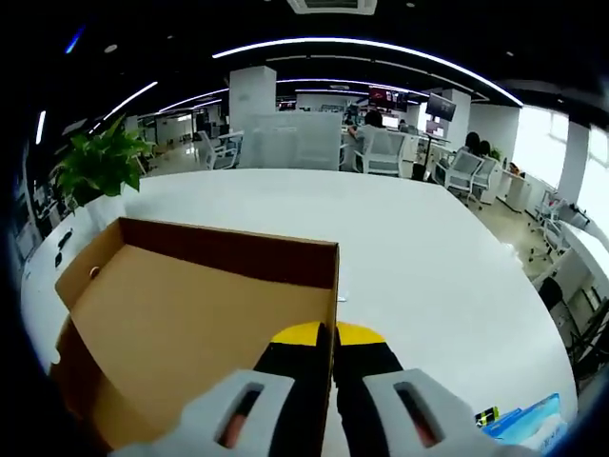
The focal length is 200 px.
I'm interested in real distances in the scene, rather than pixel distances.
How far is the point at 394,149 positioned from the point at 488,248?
6.873ft

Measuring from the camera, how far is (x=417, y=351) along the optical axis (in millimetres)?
189

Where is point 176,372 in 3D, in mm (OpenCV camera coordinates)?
(-113, 110, 96)

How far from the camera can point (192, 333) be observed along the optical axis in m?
0.12

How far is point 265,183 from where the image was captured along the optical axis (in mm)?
636

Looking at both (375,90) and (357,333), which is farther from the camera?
(375,90)

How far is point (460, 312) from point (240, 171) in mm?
842

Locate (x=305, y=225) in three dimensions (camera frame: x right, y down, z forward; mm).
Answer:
(-31, -15, 419)

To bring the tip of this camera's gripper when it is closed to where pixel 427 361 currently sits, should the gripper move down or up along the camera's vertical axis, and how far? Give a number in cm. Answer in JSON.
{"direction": "down", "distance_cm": 9.7}

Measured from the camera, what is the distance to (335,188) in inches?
23.78

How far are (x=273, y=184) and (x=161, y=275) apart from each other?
0.51 m

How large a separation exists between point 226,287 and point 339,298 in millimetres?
158

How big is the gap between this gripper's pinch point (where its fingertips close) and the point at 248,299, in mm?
73

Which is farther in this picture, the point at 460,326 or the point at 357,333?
the point at 460,326

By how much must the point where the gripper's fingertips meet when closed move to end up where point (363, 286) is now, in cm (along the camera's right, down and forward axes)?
(5.2, 2.3, 15.5)

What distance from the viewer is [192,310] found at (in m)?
0.14

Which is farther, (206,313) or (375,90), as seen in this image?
(375,90)

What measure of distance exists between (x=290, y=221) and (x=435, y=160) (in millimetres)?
2891

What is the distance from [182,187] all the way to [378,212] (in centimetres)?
70.6

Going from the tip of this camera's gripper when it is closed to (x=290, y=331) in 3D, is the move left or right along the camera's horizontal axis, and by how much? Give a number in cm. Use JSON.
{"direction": "left", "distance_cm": 2.7}

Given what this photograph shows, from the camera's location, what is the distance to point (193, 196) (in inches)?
21.50

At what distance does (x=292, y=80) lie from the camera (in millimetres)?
4498

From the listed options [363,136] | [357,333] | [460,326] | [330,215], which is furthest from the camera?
[363,136]

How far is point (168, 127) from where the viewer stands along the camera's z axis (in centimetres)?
404.0

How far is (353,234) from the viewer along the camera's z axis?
1.298 ft

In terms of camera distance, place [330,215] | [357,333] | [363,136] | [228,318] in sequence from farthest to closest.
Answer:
[363,136] → [330,215] → [228,318] → [357,333]

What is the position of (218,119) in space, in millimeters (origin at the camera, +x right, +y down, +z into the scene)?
(-2845, -3137, 4396)
